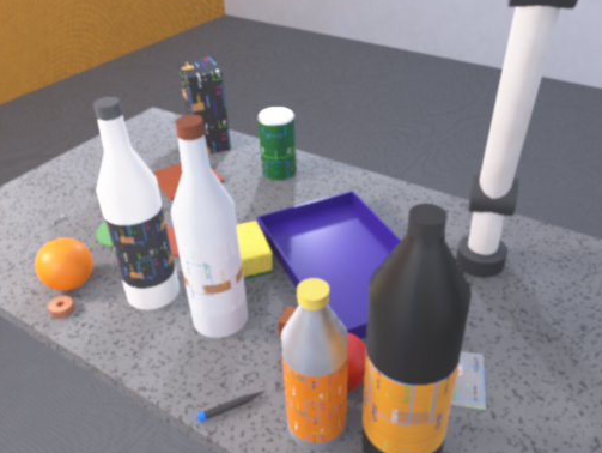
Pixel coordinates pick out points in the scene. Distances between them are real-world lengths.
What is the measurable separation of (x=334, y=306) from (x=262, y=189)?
33.6cm

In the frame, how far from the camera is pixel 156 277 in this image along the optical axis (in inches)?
31.97

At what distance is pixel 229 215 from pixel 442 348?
30.8 cm

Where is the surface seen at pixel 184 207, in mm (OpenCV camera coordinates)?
(-135, -22, 682)

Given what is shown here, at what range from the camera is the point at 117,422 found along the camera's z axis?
1.715 m

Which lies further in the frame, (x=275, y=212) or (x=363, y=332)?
(x=275, y=212)

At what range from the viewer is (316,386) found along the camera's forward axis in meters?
0.584

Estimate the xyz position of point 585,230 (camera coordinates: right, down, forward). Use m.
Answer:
(1.144, 0.017, 2.380)

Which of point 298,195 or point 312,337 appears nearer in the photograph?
point 312,337

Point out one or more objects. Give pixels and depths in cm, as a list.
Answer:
- gear [61,307]: 83.0 cm
- bottle [413,348]: 49.9 cm
- can [278,144]: 105.9 cm

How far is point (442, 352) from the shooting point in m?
0.506

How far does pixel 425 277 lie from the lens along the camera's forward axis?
1.558 ft

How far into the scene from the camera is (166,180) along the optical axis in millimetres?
1115

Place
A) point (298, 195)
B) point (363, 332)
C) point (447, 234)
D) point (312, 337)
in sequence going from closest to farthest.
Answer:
point (312, 337) < point (363, 332) < point (447, 234) < point (298, 195)

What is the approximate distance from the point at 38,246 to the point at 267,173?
0.417 metres

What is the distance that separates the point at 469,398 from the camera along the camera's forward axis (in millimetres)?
698

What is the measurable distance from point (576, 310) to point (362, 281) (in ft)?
0.968

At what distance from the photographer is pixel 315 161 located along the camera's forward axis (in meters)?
1.165
